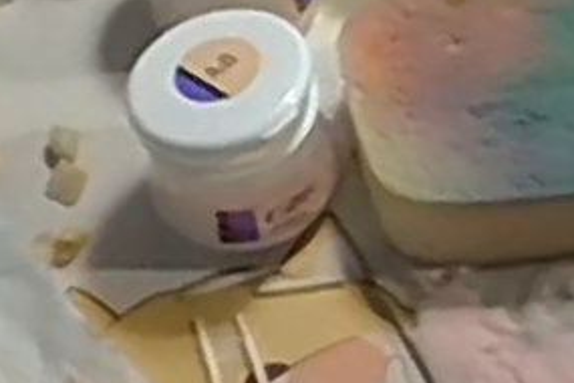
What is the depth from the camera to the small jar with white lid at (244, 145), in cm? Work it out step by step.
Edge pixels: (231, 10), (231, 251)
Real size across the view ≈ 6.8 cm
Apparent size = 251 − 10 = 241 px
Focal length ≈ 1410 px
Depth = focal length × real size ÷ apparent size = 1410 × 6.8 ÷ 241 = 39.8 cm
